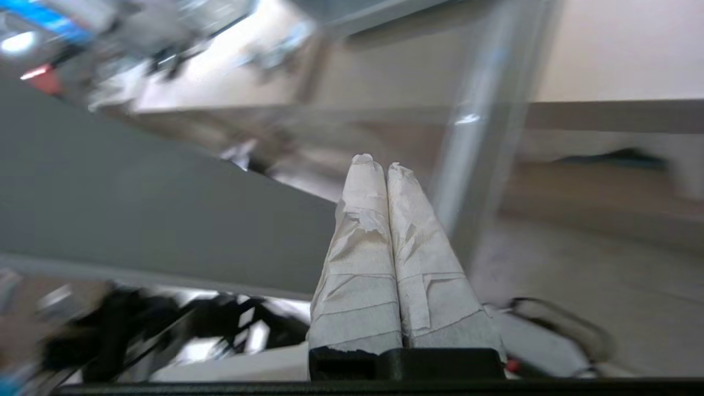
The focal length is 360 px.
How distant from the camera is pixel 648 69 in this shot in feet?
1.04

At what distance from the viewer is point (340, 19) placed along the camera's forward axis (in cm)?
60.3

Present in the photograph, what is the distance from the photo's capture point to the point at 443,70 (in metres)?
0.49

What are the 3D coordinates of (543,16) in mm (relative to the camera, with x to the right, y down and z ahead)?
(210, -202, 393)

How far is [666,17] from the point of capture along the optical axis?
1.040 ft

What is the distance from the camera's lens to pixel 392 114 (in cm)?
54.4

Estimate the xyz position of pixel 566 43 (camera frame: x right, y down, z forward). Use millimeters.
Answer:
(226, -165, 376)

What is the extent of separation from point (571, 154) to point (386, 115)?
48.2 cm

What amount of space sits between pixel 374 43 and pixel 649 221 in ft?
2.07

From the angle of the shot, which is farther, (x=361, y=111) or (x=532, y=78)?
(x=361, y=111)

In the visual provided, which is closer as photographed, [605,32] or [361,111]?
[605,32]

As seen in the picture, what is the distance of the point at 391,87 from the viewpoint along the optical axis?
1.831 ft

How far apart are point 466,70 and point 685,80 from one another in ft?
0.72

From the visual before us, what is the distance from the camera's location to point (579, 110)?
365mm

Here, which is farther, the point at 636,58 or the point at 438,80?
the point at 438,80

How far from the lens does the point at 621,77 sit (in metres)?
0.33

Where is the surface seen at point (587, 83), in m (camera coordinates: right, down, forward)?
(0.231, -0.114, 0.350)

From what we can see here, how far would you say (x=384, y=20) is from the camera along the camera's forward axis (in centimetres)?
54.5

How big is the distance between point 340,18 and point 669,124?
479 millimetres

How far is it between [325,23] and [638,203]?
68.1 centimetres

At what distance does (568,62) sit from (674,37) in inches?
3.20
